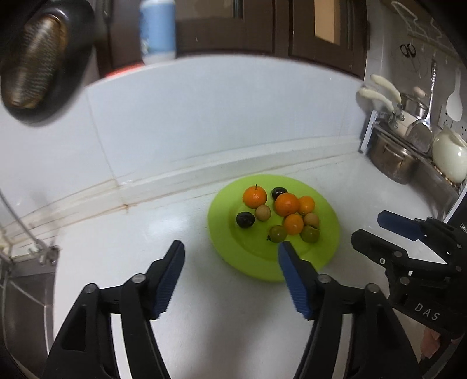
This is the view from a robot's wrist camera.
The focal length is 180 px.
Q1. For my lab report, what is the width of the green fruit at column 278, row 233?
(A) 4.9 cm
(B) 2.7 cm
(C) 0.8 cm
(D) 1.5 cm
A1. (B)

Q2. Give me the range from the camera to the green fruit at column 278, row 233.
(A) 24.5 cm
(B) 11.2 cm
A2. (A)

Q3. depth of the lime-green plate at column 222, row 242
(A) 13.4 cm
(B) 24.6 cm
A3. (B)

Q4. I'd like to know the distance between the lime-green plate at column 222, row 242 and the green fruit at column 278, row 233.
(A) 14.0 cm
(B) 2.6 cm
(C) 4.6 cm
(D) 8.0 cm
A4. (D)

